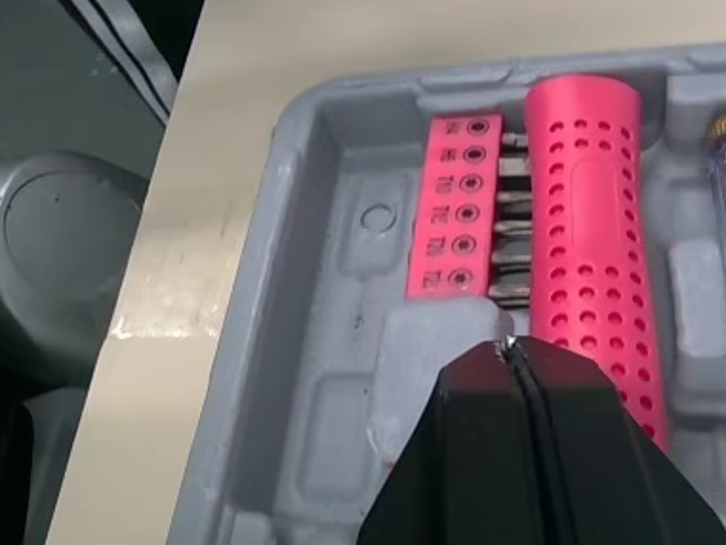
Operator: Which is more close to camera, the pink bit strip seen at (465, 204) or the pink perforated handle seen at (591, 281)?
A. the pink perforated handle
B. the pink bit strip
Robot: A
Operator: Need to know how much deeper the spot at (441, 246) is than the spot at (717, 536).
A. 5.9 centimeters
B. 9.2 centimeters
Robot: B
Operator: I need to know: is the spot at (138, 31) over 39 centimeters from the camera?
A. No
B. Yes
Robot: B
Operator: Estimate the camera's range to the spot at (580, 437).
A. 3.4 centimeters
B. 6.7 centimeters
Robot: B
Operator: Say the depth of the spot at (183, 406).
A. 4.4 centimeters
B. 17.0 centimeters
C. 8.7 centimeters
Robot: B
